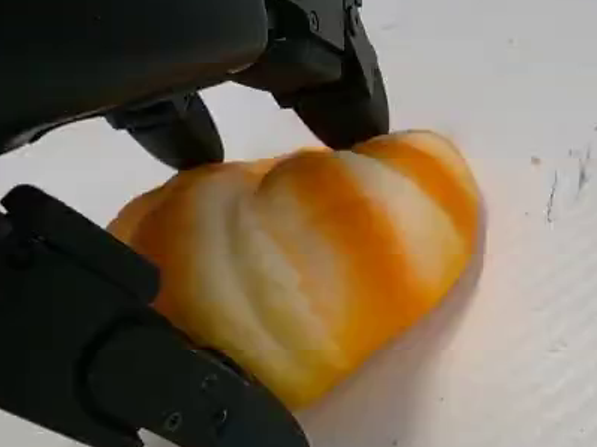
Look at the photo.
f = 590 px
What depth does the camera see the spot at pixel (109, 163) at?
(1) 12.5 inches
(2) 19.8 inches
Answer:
(1)
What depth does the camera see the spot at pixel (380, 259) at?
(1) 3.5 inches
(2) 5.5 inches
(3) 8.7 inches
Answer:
(2)
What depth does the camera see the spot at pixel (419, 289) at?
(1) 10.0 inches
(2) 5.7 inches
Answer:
(2)
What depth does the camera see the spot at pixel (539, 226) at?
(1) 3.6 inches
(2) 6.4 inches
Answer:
(2)
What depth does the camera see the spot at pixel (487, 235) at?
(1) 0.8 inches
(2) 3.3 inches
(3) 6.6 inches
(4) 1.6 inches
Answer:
(3)
